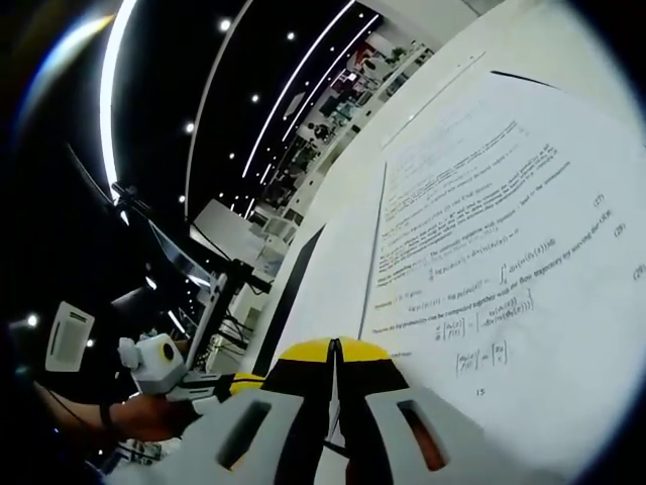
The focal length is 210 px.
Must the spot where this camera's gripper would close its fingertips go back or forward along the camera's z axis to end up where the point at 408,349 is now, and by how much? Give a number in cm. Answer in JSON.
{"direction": "back", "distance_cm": 4.0}

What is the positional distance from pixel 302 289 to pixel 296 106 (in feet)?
20.56

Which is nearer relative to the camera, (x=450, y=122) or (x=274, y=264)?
(x=450, y=122)

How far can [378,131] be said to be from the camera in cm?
50.0

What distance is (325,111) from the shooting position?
15.514ft

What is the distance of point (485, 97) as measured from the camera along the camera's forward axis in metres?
0.12

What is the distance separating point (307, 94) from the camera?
16.086ft

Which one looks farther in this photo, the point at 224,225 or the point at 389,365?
the point at 224,225

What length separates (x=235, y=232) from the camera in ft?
14.00

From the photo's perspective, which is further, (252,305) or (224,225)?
(224,225)

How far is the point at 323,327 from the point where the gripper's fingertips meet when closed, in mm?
47

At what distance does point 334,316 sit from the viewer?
0.17m

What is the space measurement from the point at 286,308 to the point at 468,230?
0.30 meters

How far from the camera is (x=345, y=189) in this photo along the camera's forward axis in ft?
1.43

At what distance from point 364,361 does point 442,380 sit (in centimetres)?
3.4

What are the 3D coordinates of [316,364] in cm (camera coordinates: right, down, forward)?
(-0.6, 4.8, 7.8)

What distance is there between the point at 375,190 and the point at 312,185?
250.2cm

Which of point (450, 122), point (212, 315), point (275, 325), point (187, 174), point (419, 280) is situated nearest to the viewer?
point (419, 280)

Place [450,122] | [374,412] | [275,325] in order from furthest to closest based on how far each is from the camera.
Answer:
[275,325]
[450,122]
[374,412]

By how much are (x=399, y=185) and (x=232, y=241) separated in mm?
4475

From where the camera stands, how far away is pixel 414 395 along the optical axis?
0.179ft

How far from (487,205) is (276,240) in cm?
353.0

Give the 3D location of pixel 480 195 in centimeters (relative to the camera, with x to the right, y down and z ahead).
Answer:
(8.0, -2.8, 9.2)

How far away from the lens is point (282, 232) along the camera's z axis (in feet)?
10.95

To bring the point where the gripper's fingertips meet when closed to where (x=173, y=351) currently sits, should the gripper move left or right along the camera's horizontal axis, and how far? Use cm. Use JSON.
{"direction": "left", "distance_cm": 20.8}

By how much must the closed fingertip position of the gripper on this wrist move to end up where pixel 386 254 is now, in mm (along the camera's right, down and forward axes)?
(36, -57, 26)

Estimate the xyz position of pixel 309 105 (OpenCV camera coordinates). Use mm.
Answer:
(-609, -3957, 5000)
